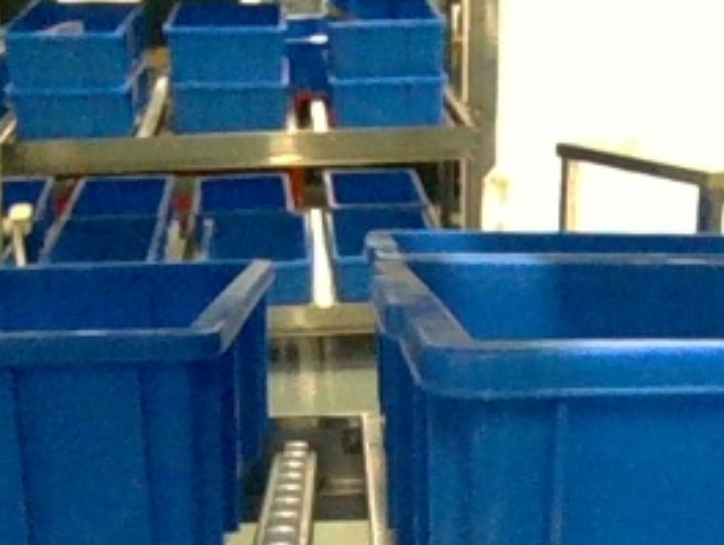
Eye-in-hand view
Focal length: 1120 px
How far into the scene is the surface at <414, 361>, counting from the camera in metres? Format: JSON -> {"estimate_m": 0.356}
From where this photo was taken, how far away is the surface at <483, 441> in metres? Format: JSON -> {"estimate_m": 0.333}
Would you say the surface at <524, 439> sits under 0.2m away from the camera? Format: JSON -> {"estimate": false}
